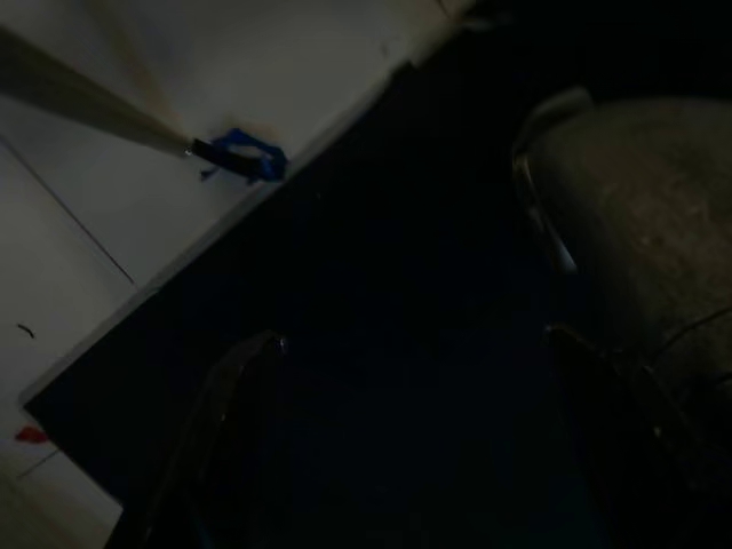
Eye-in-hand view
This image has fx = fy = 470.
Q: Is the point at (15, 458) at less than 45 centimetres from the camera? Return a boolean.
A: False
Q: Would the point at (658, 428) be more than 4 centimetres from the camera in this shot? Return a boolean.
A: True
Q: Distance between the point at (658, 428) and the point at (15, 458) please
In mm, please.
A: 1147 millimetres.
